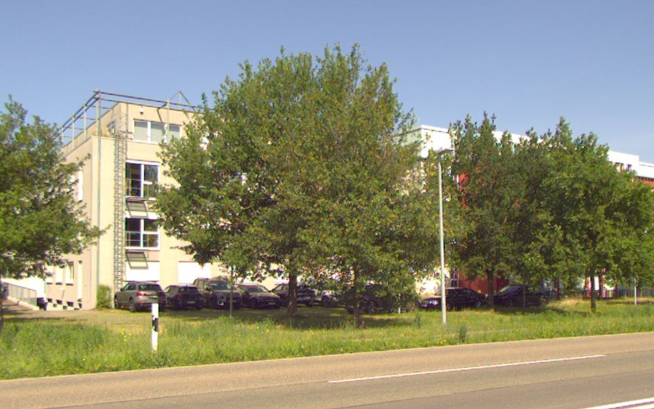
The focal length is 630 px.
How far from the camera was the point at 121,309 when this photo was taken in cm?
3286

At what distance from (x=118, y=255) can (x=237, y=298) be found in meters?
9.04

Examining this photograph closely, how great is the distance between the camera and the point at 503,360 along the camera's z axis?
10595 mm

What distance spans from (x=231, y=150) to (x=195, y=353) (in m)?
16.3

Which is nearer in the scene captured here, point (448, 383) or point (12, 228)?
point (448, 383)

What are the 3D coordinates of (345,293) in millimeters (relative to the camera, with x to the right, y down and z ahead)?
(681, 3232, 23763)

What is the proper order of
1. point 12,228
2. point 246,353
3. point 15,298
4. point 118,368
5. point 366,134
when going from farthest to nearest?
point 15,298 > point 366,134 > point 12,228 > point 246,353 > point 118,368

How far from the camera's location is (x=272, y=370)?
9411 millimetres

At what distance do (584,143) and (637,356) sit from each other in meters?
23.7

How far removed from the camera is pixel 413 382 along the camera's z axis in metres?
8.18

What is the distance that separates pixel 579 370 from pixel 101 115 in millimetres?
43559

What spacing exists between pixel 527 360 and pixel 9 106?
1525 cm

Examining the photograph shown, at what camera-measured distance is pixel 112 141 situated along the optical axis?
40782 millimetres

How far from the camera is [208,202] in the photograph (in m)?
25.8

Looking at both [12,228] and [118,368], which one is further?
[12,228]

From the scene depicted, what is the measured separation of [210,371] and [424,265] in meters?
14.9

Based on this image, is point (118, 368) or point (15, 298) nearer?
point (118, 368)

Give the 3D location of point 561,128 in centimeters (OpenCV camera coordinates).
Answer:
(1189, -363, 3332)

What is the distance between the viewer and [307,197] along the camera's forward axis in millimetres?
24175

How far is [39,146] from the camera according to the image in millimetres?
16962

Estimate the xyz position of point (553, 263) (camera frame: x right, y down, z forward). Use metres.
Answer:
(10.94, 2.77, 31.21)

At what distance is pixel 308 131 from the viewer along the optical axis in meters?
23.2

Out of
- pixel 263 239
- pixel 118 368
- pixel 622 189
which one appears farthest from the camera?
pixel 622 189
